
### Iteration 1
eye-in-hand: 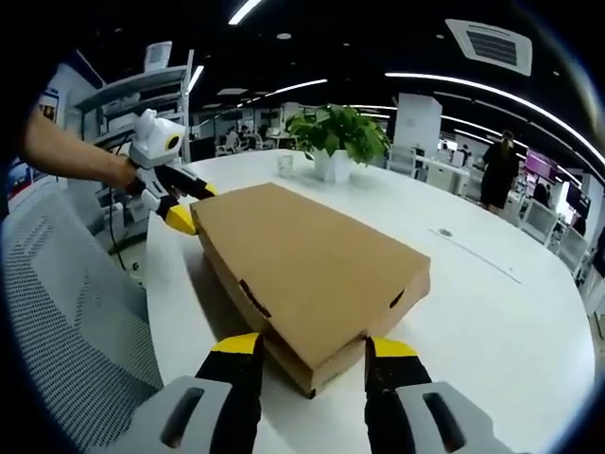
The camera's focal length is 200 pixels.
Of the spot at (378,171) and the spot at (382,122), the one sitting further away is the spot at (382,122).
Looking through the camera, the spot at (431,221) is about 484 millimeters away.

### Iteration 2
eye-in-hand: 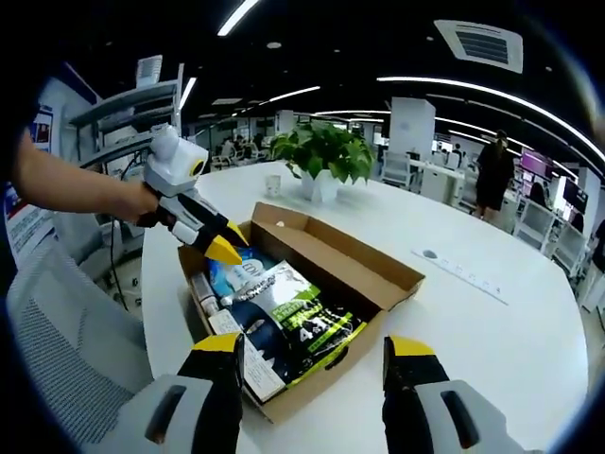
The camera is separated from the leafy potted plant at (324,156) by 606 millimeters.

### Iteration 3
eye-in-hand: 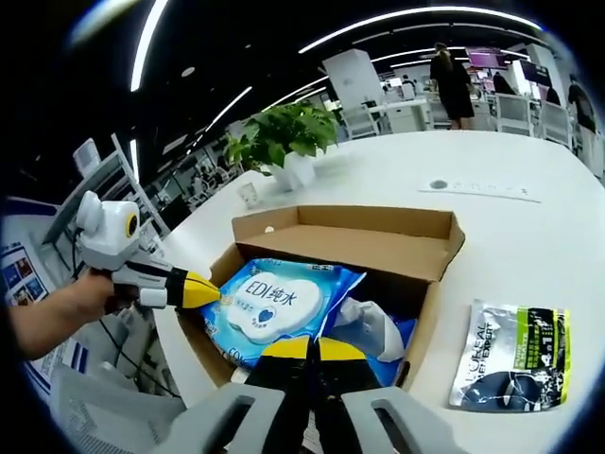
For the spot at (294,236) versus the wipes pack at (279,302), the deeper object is the spot at (294,236).
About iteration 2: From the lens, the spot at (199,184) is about 1062 millimeters away.

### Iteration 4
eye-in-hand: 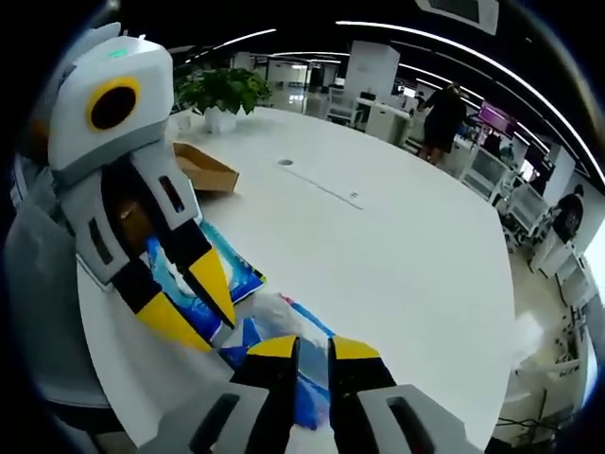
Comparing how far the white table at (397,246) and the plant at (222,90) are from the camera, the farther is the plant.
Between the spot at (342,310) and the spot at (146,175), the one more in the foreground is the spot at (146,175).
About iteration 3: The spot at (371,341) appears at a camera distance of 125 millimeters.
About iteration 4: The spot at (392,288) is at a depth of 280 millimeters.
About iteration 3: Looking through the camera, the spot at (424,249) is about 196 millimeters away.
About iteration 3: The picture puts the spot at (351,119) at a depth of 2689 millimeters.
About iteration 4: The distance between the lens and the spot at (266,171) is 468 millimeters.
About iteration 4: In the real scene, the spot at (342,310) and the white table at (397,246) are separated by 171 millimeters, point to point.
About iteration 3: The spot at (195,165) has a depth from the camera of 5022 millimeters.
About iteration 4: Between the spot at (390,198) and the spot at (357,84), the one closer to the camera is the spot at (390,198).
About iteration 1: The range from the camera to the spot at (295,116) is 620 millimeters.
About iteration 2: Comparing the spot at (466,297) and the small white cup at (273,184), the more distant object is the small white cup at (273,184).
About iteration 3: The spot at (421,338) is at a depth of 98 millimeters.
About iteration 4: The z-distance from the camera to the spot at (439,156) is 2086 millimeters.
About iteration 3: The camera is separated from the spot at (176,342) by 304 millimeters.
